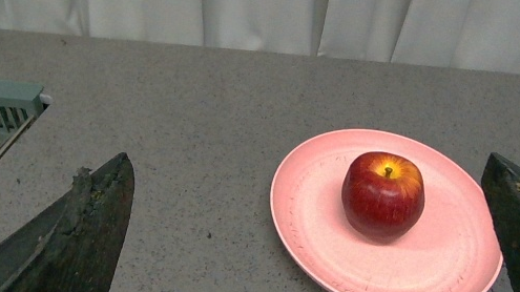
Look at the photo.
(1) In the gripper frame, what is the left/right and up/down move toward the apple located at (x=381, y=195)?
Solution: right: 9.3 centimeters / down: 19.9 centimeters
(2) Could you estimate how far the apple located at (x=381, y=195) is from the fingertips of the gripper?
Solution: ~29.3 centimeters
